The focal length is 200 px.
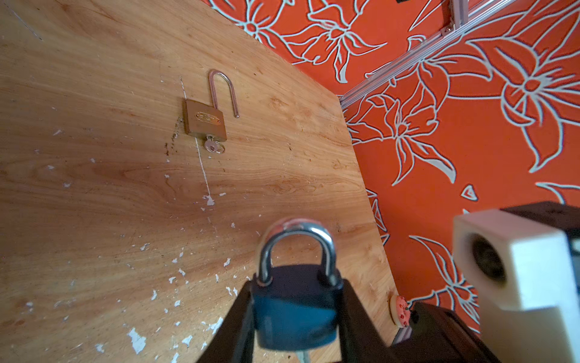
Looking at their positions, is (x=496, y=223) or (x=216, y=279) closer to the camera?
(x=496, y=223)

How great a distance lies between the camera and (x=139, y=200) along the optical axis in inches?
8.41

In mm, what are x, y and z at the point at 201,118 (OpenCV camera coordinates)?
(-129, -73, 282)

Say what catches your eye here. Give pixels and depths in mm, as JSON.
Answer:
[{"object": "small key", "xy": [209, 145], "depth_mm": 288}, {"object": "brass padlock", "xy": [205, 121], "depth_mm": 286}]

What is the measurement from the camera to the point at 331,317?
8.2 centimetres

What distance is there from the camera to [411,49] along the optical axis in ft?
2.19

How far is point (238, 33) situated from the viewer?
437mm

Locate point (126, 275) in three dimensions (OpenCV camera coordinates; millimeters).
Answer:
(-156, 87, 188)

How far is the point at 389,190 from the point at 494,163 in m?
0.28

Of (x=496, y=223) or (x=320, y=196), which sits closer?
(x=496, y=223)

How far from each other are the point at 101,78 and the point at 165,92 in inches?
2.50

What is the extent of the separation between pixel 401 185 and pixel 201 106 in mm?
648

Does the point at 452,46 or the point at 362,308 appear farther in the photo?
the point at 452,46

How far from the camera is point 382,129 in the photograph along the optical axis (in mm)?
740

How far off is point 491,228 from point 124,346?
271mm

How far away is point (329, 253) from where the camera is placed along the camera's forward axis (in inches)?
3.24

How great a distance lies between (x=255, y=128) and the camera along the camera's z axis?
380 mm

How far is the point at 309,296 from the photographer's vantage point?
0.263 feet
